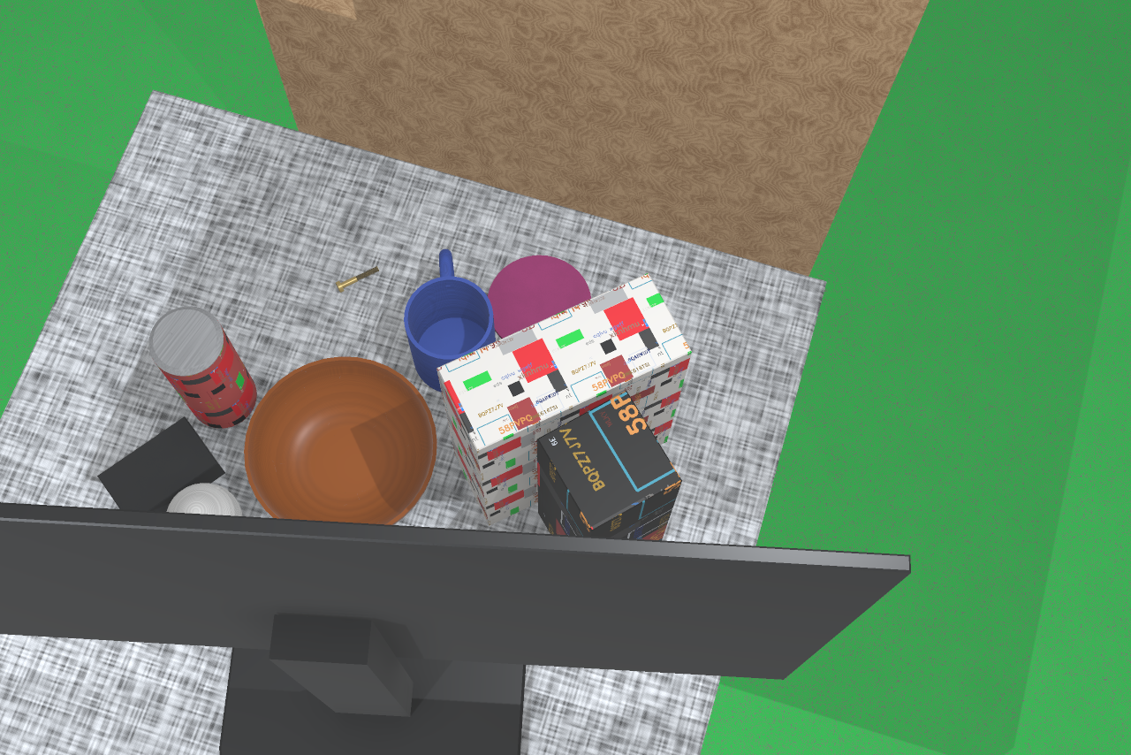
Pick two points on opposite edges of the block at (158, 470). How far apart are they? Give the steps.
Physical span: about 4.8 cm
Edge pixels: (141, 445), (175, 495)
Apparent span = sqrt((175 - 141)^2 + (495 - 445)^2) = 60 px
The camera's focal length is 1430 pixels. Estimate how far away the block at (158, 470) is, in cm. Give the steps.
Depth = focal length * physical span / apparent span = 1430 * 4.8 / 60 = 114.4 cm
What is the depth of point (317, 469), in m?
1.119
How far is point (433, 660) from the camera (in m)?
1.065
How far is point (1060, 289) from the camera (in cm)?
195.3
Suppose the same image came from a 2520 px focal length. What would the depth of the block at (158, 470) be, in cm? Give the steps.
Depth = focal length * physical span / apparent span = 2520 * 4.8 / 60 = 201.6 cm
